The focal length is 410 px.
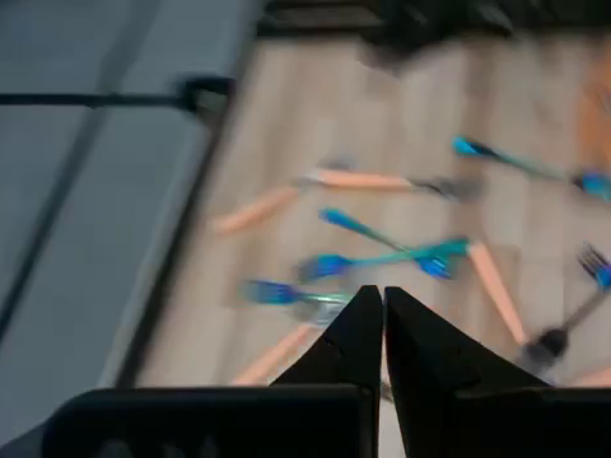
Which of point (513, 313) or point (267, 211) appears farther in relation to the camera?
point (267, 211)

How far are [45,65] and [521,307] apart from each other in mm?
2779

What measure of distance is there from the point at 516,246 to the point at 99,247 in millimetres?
1749

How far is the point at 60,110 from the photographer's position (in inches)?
87.49

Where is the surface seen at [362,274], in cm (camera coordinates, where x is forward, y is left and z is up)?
(46.6, -6.5, -5.1)

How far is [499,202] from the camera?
1.468 ft

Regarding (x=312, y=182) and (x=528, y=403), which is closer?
(x=528, y=403)

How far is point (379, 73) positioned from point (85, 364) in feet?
5.151

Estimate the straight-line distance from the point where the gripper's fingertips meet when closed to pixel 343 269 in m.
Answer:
0.364

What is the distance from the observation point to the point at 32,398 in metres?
1.630

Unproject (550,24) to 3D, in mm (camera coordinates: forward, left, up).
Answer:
(505, -317, 265)

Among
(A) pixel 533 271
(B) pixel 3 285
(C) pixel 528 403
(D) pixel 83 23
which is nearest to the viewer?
(C) pixel 528 403

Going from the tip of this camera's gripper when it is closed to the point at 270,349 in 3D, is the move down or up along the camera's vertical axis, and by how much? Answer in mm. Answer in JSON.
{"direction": "down", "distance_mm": 113}

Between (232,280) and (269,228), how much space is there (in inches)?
3.10

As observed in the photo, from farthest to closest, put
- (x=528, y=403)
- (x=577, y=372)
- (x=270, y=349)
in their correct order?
(x=270, y=349)
(x=577, y=372)
(x=528, y=403)

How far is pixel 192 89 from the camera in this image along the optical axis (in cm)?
62.7

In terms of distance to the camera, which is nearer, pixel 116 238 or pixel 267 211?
pixel 267 211

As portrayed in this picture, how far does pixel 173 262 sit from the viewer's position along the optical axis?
548mm

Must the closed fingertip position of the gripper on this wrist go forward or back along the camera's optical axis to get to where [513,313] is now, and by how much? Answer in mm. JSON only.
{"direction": "forward", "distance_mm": 287}

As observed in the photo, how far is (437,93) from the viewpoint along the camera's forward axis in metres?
0.528

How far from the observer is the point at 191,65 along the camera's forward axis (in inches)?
80.09

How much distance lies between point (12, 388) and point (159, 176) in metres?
0.996

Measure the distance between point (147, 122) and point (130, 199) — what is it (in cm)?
39.2

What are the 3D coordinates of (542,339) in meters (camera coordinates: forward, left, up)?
(0.377, -0.230, -0.107)

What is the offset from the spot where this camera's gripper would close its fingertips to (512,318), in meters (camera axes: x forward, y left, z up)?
(0.286, -0.187, -0.070)

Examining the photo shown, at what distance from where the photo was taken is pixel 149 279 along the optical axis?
54.0 centimetres

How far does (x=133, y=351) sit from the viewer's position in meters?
0.509
